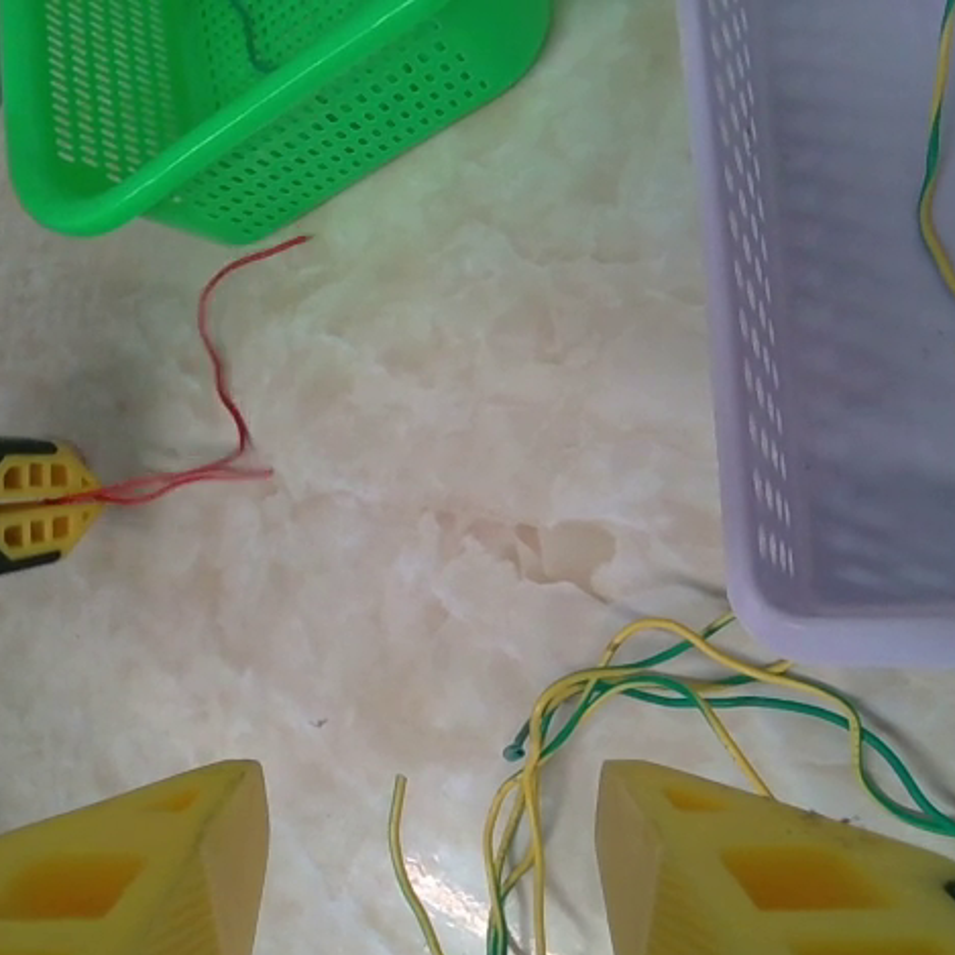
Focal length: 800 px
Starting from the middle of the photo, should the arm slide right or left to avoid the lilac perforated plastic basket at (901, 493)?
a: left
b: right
a
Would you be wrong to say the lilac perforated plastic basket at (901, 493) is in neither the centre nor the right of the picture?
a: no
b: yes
b
